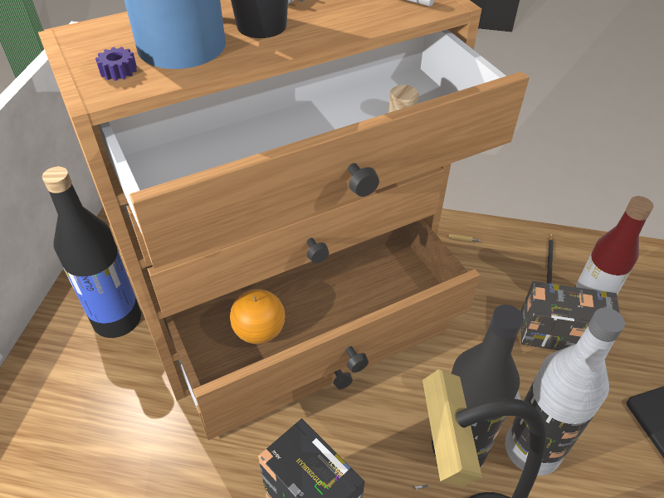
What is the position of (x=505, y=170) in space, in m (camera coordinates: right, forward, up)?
(0.642, 2.270, 0.290)

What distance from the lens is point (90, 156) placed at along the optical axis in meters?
0.549

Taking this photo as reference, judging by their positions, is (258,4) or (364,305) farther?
(364,305)

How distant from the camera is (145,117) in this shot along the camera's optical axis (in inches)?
24.03

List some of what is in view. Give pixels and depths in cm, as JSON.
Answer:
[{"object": "gear", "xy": [116, 63], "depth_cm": 54.7}, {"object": "bottle", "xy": [91, 261], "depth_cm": 82.4}, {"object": "pencil", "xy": [549, 261], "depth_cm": 105.5}]

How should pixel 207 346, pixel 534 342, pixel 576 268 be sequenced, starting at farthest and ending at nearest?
pixel 576 268, pixel 534 342, pixel 207 346

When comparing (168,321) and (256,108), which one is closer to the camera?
(256,108)

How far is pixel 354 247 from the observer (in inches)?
35.71

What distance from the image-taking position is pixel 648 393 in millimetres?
883

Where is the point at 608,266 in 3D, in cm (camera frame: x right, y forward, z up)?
(40.0, 88.8, -2.5)

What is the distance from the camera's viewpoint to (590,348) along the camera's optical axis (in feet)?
2.081

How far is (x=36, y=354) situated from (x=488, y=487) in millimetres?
681

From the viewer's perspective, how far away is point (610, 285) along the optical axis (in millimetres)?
912

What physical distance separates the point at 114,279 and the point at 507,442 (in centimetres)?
59.0

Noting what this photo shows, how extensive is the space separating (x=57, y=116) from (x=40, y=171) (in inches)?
3.77

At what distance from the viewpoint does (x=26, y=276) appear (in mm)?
971

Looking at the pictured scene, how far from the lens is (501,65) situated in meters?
2.750

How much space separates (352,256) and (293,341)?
17.1 centimetres
